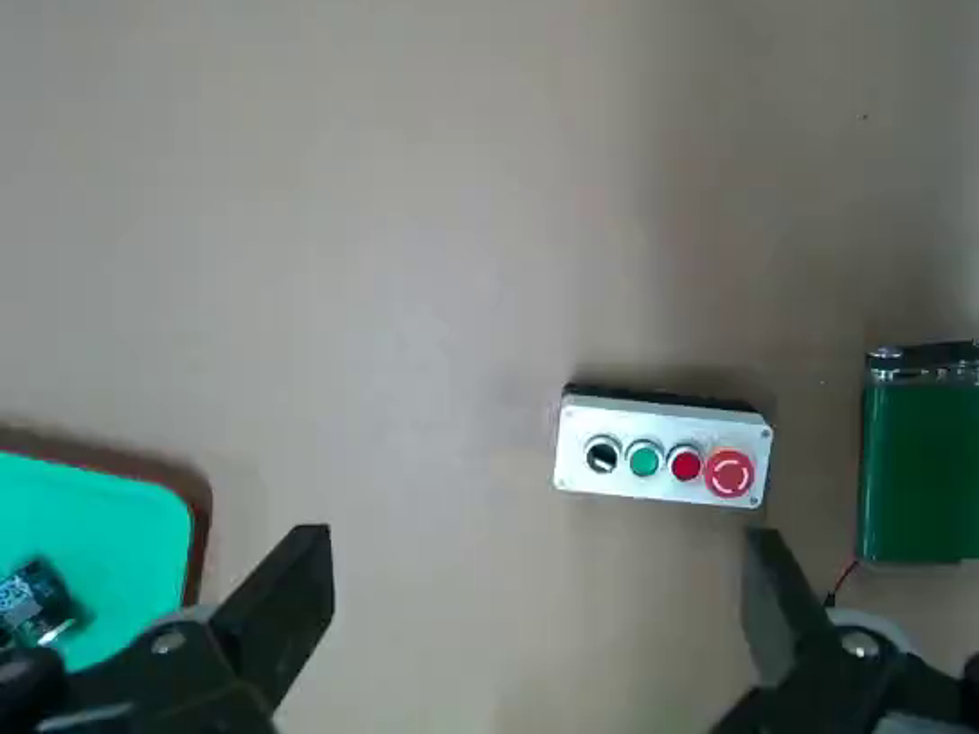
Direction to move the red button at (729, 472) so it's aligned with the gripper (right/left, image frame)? Left.
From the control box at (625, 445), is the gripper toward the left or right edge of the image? Left.
